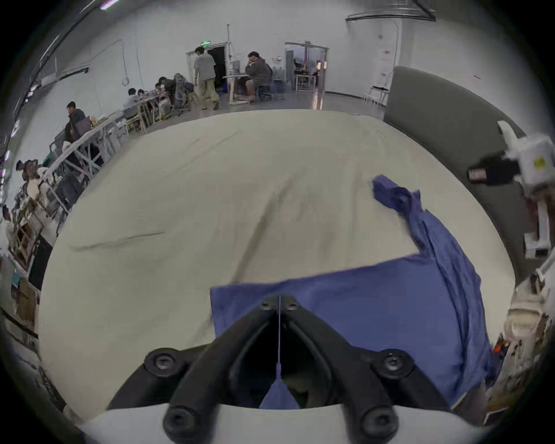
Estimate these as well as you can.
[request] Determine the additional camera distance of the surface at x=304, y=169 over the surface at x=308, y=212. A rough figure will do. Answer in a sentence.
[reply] The additional distance from the camera to the surface at x=304, y=169, beyond the surface at x=308, y=212, is 4 inches.
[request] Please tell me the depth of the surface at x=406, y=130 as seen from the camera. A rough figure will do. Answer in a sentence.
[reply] Relative to the camera, the surface at x=406, y=130 sits at a depth of 31 inches.
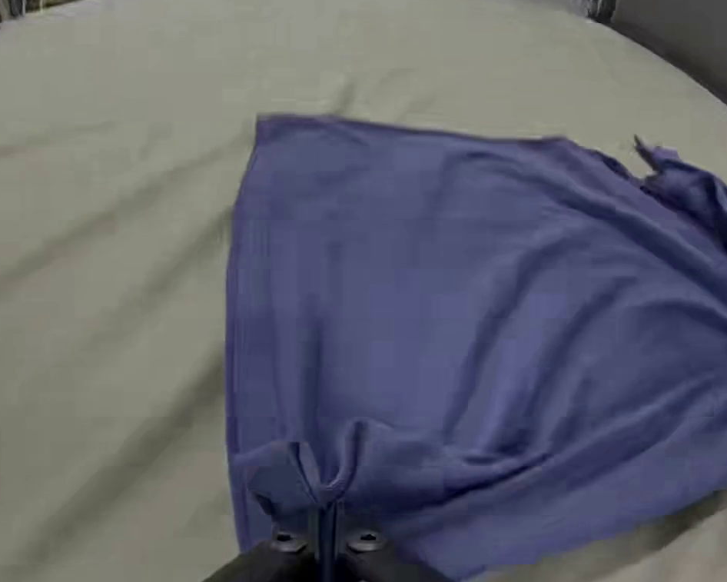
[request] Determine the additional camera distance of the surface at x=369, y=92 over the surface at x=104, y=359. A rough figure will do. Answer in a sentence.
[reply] The additional distance from the camera to the surface at x=369, y=92, beyond the surface at x=104, y=359, is 9 inches.
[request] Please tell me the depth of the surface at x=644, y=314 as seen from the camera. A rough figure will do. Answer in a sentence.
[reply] Relative to the camera, the surface at x=644, y=314 sits at a depth of 9 inches.
